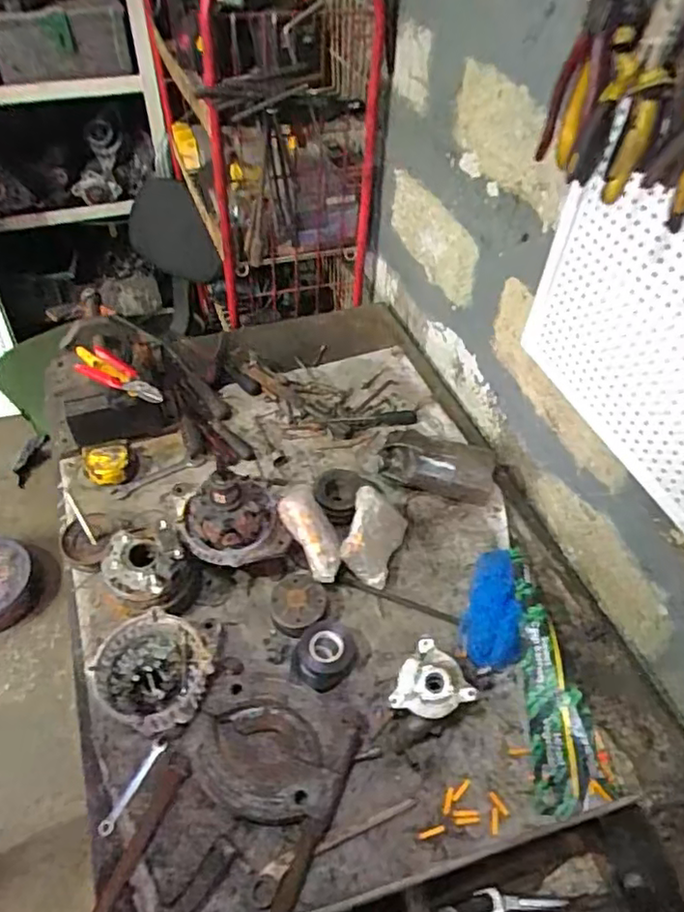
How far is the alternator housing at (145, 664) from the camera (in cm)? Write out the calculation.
Edges: (173, 615), (131, 729)
True size across the line of sight ~ 15.6 cm
Size in the image = sqrt((173 - 131)**2 + (729 - 615)**2) = 121 px
Focal length ~ 630 px
Depth = focal length * true size / size in the image = 630 * 15.6 / 121 = 81.2 cm
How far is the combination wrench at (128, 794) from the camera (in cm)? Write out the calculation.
Edges: (164, 740), (99, 837)
True size across the line of sight ~ 13.7 cm
Size in the image = sqrt((164 - 99)**2 + (837 - 740)**2) = 117 px
Depth = focal length * true size / size in the image = 630 * 13.7 / 117 = 73.8 cm
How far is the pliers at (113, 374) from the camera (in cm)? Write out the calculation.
Edges: (75, 352), (163, 397)
True size across the line of sight ~ 16.5 cm
Size in the image = sqrt((163 - 75)**2 + (397 - 352)**2) = 99 px
Depth = focal length * true size / size in the image = 630 * 16.5 / 99 = 105.0 cm
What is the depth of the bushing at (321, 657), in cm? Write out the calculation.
Edges: (345, 627), (302, 682)
True size across the line of sight ~ 9.3 cm
Size in the image = sqrt((345 - 302)**2 + (682 - 627)**2) = 70 px
Depth = focal length * true size / size in the image = 630 * 9.3 / 70 = 83.7 cm
